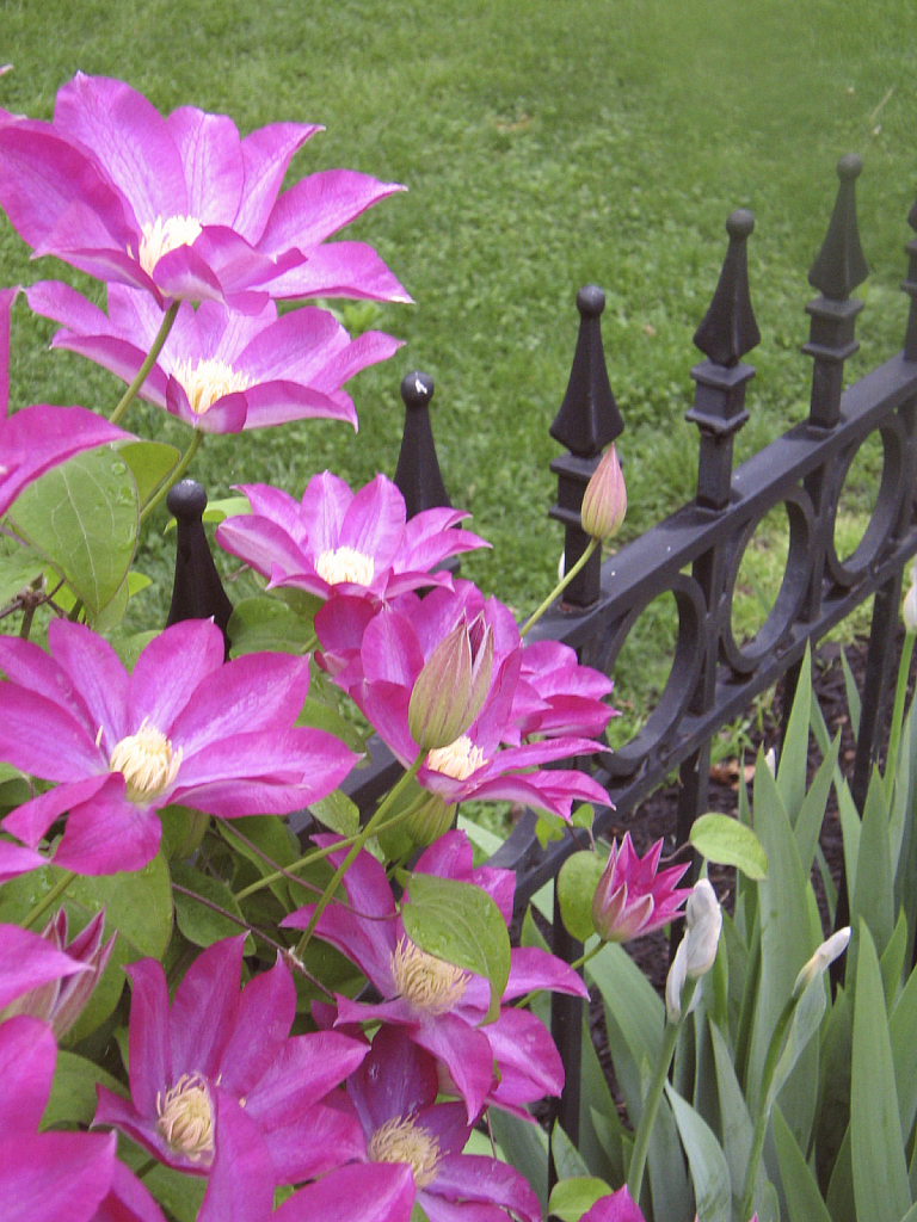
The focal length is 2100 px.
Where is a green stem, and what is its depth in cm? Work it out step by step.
Location: (357, 849)
Endpoints: (296, 956), (423, 751)
Size in the image = sqrt((423 - 296)**2 + (956 - 751)**2) = 241 px
Physical size ~ 8.6 cm
Distance = focal length * physical size / size in the image = 2100 * 8.6 / 241 = 74.9 cm
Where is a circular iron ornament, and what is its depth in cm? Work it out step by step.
Location: (676, 673)
Endpoints: (629, 773), (685, 573)
Size in the image = sqrt((685 - 629)**2 + (773 - 573)**2) = 208 px
Physical size ~ 13.1 cm
Distance = focal length * physical size / size in the image = 2100 * 13.1 / 208 = 132.3 cm
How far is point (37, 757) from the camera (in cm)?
68.1
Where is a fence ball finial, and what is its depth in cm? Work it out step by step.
Location: (589, 387)
Endpoints: (586, 457), (592, 285)
Size in the image = sqrt((592 - 586)**2 + (457 - 285)**2) = 172 px
Physical size ~ 9.6 cm
Distance = focal length * physical size / size in the image = 2100 * 9.6 / 172 = 117.2 cm
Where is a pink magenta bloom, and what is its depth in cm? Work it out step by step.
Location: (220, 357)
Endpoints: (34, 309), (397, 350)
Size in the image = sqrt((397 - 34)**2 + (350 - 309)**2) = 365 px
Physical size ~ 13.8 cm
Distance = focal length * physical size / size in the image = 2100 * 13.8 / 365 = 79.4 cm
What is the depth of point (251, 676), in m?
0.72
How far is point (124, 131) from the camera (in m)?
0.74
